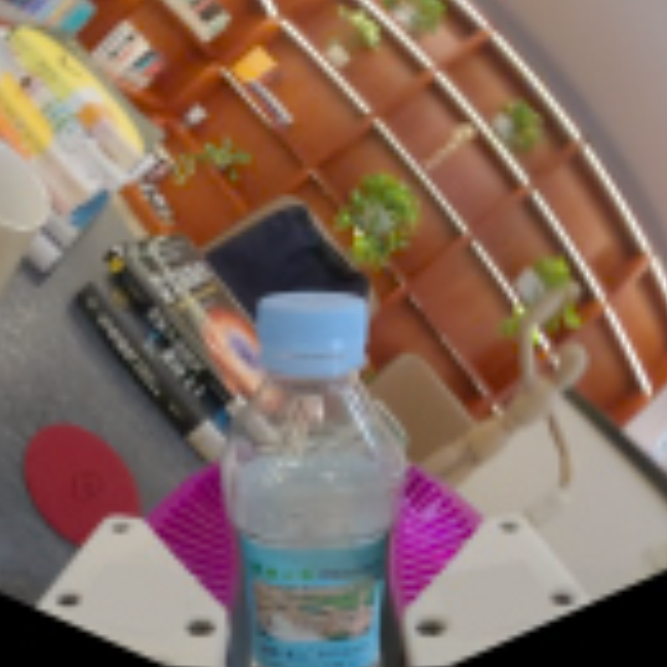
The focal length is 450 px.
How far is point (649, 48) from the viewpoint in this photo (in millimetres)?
1308

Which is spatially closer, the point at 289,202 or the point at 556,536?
the point at 556,536

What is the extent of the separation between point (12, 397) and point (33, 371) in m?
0.032

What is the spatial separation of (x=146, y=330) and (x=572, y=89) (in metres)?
2.586

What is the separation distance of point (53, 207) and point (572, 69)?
2.527 metres

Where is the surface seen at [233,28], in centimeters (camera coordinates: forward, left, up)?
(208.2, 56.3, 172.7)

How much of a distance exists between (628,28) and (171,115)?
2.507 metres

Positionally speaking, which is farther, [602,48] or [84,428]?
[602,48]

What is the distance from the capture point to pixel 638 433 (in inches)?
91.74

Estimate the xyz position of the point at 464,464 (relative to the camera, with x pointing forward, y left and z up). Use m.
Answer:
(0.425, -0.131, -0.134)

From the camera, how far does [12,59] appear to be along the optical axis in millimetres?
267

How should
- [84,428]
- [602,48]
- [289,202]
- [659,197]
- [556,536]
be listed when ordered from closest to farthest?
[84,428]
[556,536]
[289,202]
[602,48]
[659,197]

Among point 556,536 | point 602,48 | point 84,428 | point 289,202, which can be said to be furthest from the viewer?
point 602,48

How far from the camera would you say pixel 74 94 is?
1.028 ft

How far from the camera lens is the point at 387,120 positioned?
222.0cm

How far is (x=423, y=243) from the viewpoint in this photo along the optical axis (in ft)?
7.697

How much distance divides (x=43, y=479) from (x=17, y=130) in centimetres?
28.1

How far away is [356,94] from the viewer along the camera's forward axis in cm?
215.8

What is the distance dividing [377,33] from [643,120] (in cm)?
156.3

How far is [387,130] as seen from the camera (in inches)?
84.60

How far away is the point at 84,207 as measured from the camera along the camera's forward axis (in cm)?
35.4

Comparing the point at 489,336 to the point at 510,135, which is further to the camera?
the point at 489,336

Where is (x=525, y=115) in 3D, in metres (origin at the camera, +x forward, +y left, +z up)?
(1.993, -1.032, 1.104)
